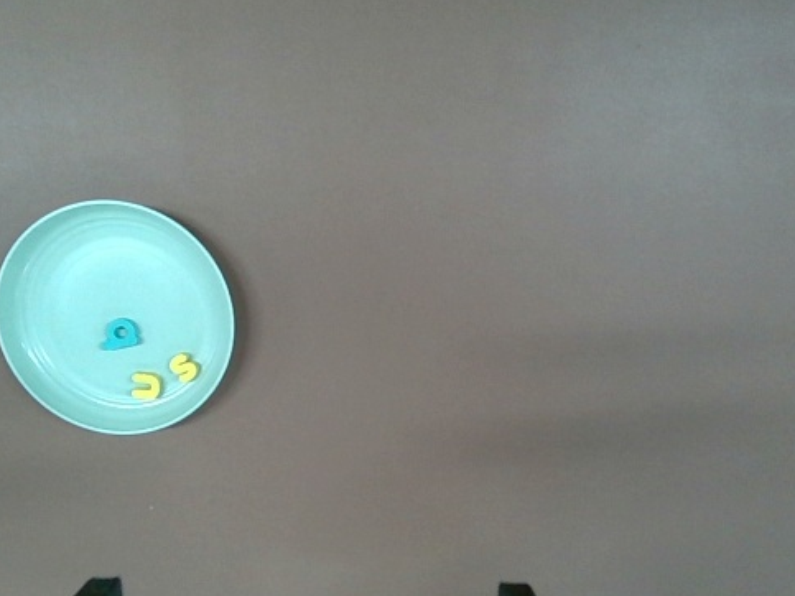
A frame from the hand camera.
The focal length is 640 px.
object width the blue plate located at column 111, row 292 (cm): 20
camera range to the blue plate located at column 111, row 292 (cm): 54
